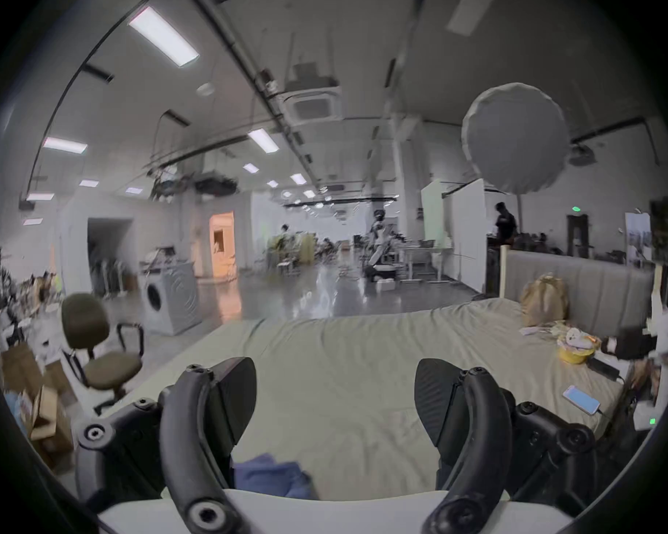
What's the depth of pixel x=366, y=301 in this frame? 11 ft
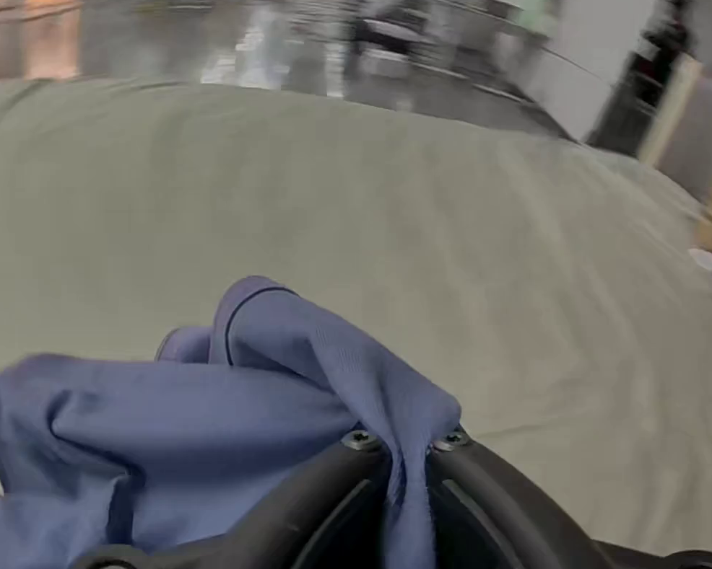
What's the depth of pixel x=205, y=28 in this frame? 12 ft
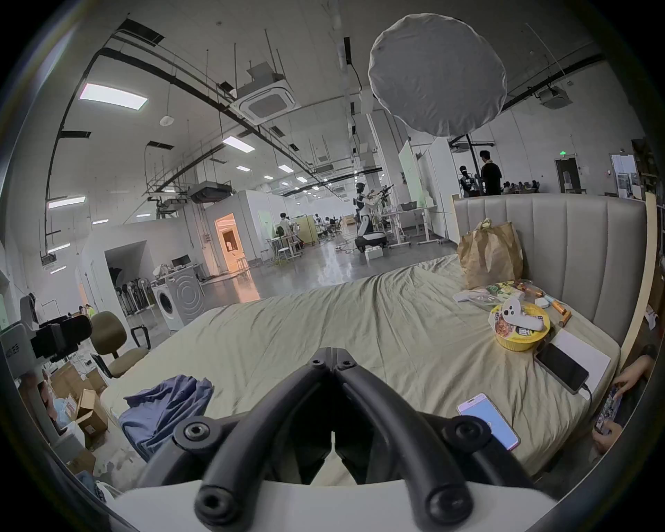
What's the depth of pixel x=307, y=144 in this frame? 23 ft
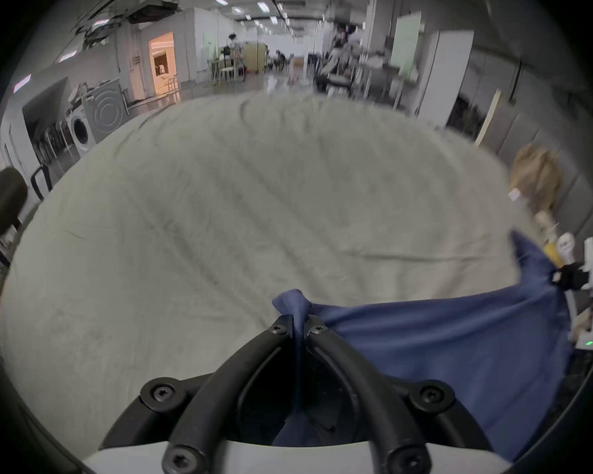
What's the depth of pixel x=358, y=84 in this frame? 10 ft
